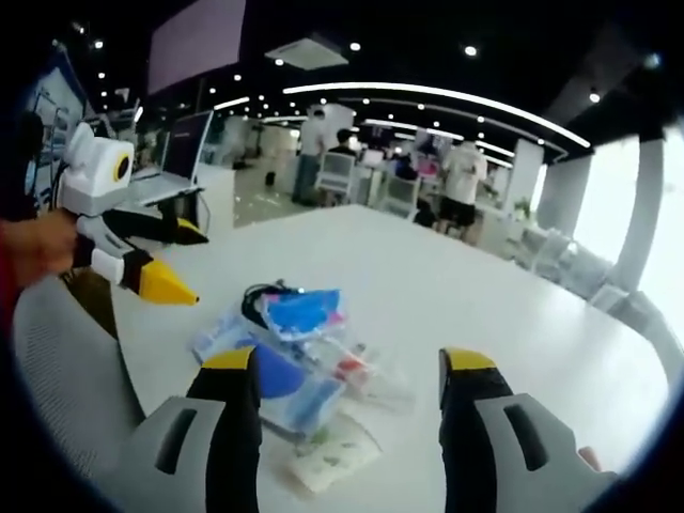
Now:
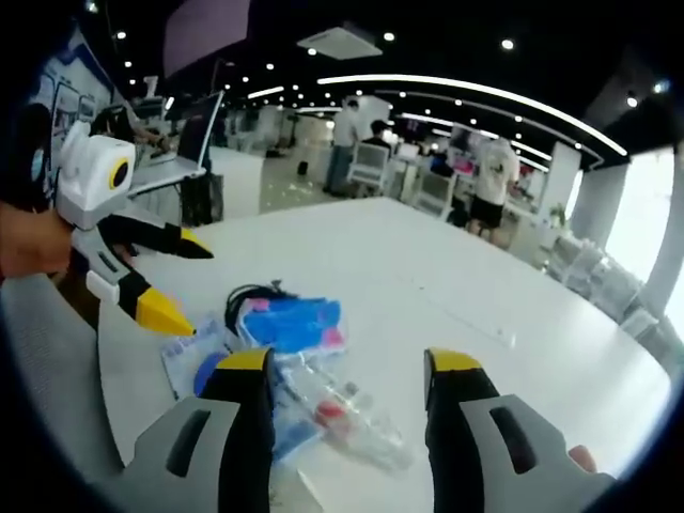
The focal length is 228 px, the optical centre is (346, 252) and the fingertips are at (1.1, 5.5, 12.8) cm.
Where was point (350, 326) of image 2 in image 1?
[349, 309]
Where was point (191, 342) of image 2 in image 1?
[219, 334]
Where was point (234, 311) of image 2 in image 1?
[250, 304]
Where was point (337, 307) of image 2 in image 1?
[336, 294]
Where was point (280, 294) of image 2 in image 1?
[286, 290]
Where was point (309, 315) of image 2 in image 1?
[314, 302]
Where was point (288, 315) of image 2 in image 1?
[296, 304]
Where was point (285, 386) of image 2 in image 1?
[308, 357]
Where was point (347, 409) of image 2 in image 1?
[361, 362]
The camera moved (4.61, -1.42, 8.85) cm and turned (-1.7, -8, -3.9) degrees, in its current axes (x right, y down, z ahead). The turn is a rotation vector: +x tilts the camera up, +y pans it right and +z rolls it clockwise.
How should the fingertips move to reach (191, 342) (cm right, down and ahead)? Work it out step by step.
Match in image 1: (219, 334)
Lens distortion: too large to triangulate
Estimated depth ≈ 23.2 cm
Right of the camera ≈ -20.5 cm
Down from the camera ≈ 12.0 cm
From the fingertips = (right, down, depth) - fingertips = (-20.5, 12.0, 23.2) - (1.1, 5.5, 12.8) = (-21.6, 6.5, 10.4) cm
Between the fingers? no
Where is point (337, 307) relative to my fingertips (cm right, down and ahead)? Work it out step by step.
Match in image 1: (336, 294)
Lens distortion: small
With the camera's turn undone = (336, 294) rotated by (1.7, 8, 3.9) degrees = (365, 287)
Parallax in x = 365 - 337 = 28 px
Pixels from centre = 365 - 346 = 19 px
Depth = (focal length · move right - pixels from centre · move ahead) / parallax = (228 · 4.61 - 19 · 8.85) / 28 = (1051.08 - 168.15) / 28 = 882.93 / 28 = 31.5 cm
Right of the camera ≈ -1.3 cm
Down from the camera ≈ 7.8 cm
From the fingertips = (right, down, depth) - fingertips = (-1.3, 7.8, 31.5) - (1.1, 5.5, 12.8) = (-2.4, 2.3, 18.7) cm
Between the fingers? no
